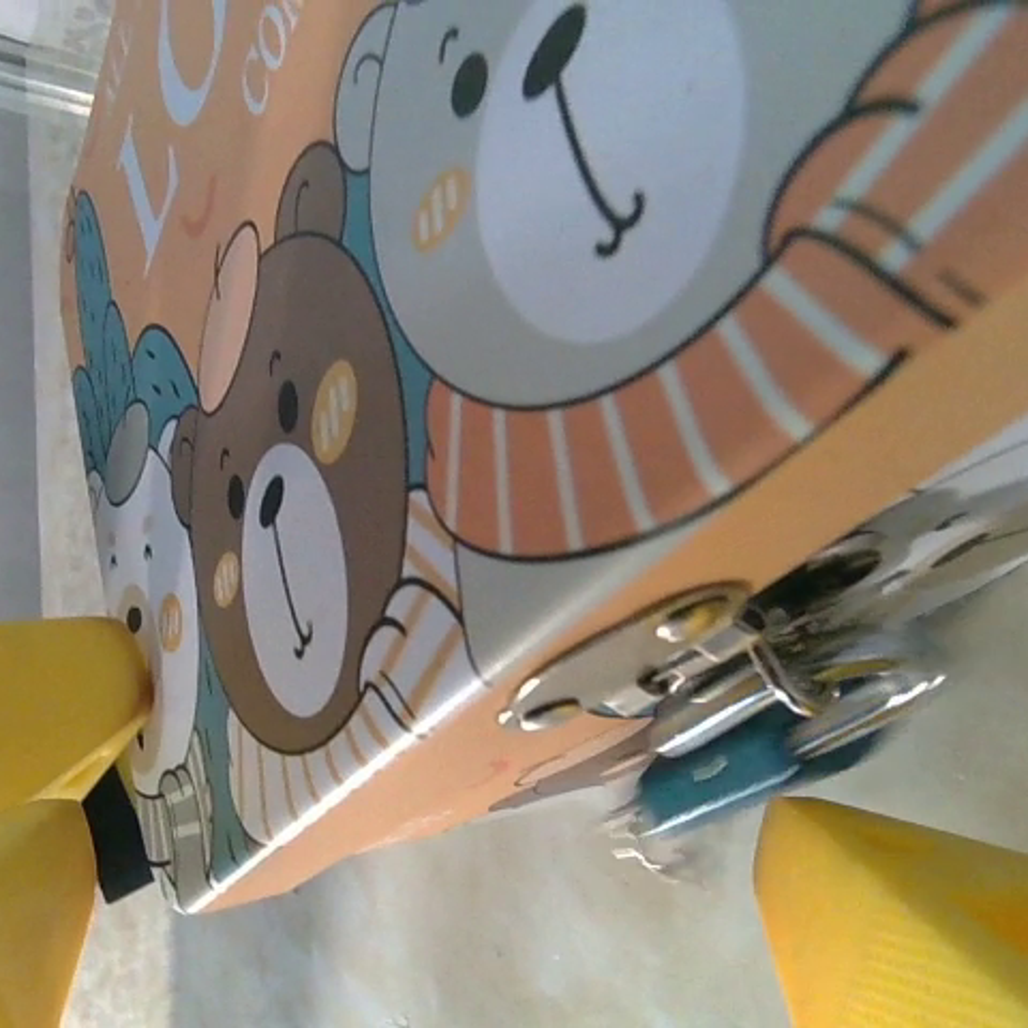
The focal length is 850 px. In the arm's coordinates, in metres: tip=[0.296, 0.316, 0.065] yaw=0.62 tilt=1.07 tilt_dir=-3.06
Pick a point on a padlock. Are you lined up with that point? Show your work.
Padlock: at (763, 750)
Where the gripper would land, going straight down: (425, 841)
Gap right in the picture: about 0.023 m
Gap up in the picture: about 0.011 m
Picture right, in the arm's axes = (cos(yaw), sin(yaw)) = (cos(0.62), sin(0.62)) = (0.814, 0.581)
Picture up, in the arm's axes = (-sin(yaw), cos(yaw)) = (-0.581, 0.814)
Move = gap right * picture right + gap up * picture up = 0.023 * (0.814, 0.581) + 0.011 * (-0.581, 0.814) = (0.012, 0.022) m
New position = tip + move = (0.296, 0.316) + (0.012, 0.022) = (0.308, 0.338) m
Length of the move = sqrt(0.012^2 + 0.022^2) = 0.025 m
Lined up (within 0.02 m)? 0.025 >= 0.02, so no
